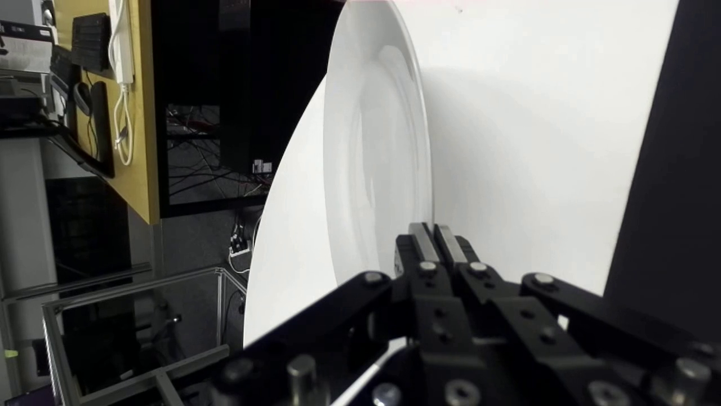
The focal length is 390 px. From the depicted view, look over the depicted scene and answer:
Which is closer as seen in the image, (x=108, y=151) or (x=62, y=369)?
(x=108, y=151)

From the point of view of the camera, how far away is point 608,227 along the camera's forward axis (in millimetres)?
206

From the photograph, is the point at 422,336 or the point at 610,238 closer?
the point at 422,336

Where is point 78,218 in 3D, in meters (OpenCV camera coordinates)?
(-2.370, 0.138, 3.301)

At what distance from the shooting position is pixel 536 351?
0.272 feet

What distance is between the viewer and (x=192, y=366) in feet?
7.785

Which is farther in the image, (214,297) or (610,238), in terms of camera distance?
(214,297)

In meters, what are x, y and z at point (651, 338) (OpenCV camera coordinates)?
(0.071, 0.032, 0.092)

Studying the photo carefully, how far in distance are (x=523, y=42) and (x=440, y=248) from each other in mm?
147

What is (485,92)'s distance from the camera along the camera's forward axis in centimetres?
24.5

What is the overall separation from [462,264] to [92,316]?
4.121 meters

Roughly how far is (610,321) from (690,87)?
143 mm

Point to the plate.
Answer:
(379, 141)

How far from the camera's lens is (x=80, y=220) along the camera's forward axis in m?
3.324

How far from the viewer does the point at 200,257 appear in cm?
273.3

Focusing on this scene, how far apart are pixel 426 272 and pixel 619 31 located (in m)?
0.171

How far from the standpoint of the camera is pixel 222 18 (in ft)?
3.655

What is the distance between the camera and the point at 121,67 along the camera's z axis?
834mm
